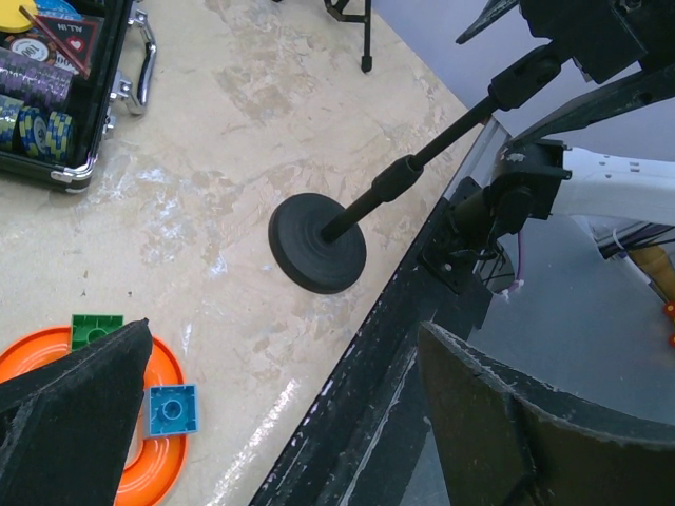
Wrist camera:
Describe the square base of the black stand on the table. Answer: The base is round, not square.
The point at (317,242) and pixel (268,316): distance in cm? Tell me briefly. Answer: Around 9.1 centimeters, point to point.
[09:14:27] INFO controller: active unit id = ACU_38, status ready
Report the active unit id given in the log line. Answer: ACU_38
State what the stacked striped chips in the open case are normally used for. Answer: They are normally used for placing bets in games such as poker.
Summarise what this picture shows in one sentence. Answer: A robot's dark gripper fingers frame a beige tabletop holding a black stand, an orange plate with a green and a blue block, and an open case of chips, with part of a white robot arm at the right.
